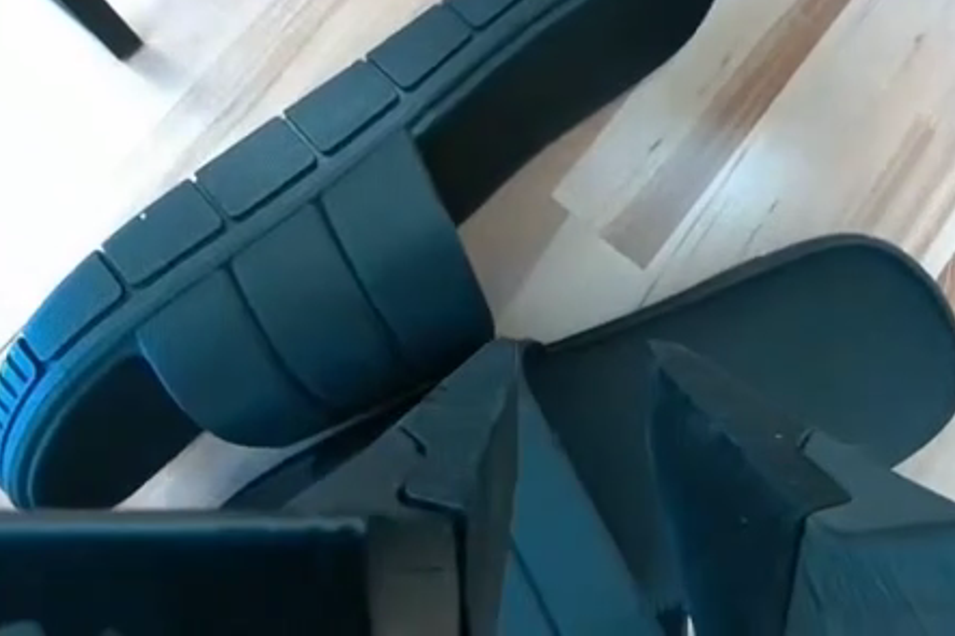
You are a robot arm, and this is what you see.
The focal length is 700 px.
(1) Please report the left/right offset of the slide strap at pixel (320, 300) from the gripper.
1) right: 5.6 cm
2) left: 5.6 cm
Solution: 2
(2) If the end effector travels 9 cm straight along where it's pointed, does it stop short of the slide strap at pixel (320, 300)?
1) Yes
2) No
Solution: 2
